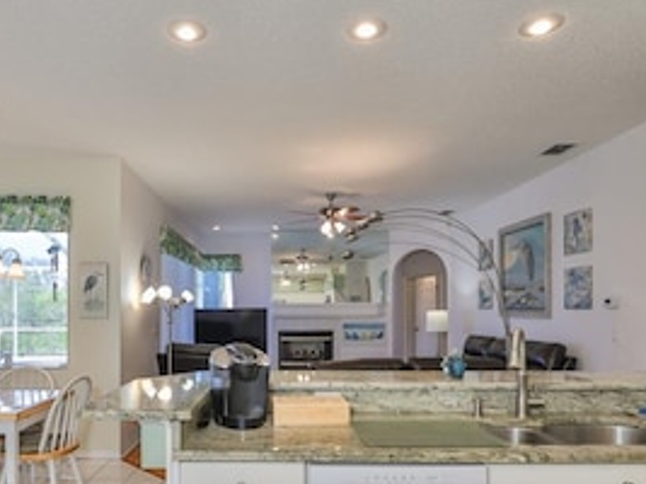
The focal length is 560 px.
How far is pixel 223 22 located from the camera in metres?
2.71

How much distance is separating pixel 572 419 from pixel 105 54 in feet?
9.42

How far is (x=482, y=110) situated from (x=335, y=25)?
1610mm

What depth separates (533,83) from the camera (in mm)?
3618

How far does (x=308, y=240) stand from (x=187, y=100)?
606 centimetres

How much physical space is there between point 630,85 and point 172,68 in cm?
271

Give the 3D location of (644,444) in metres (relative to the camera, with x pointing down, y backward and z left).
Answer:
(0.76, -2.14, -1.16)

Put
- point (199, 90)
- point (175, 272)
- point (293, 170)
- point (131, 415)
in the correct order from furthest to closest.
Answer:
point (175, 272)
point (293, 170)
point (199, 90)
point (131, 415)

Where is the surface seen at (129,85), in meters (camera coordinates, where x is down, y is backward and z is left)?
(-0.91, -3.38, 1.19)

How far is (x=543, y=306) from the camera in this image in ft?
19.1

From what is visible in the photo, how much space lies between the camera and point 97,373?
4.84 metres

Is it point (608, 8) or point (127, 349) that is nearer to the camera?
point (608, 8)

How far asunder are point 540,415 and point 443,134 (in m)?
2.56

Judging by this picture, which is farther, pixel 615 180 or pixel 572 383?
pixel 615 180

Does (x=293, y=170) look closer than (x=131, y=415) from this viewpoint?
No

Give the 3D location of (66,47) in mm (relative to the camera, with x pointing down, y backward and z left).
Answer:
(-968, -2852, 1323)

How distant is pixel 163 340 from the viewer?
285 inches

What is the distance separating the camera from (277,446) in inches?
73.3

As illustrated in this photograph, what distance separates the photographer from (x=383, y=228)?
909cm

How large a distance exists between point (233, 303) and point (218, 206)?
9.27 feet

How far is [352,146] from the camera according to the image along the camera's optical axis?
4.77m

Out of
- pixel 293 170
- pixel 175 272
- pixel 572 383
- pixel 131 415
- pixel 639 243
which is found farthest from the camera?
pixel 175 272

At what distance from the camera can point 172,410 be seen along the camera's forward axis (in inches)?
70.1
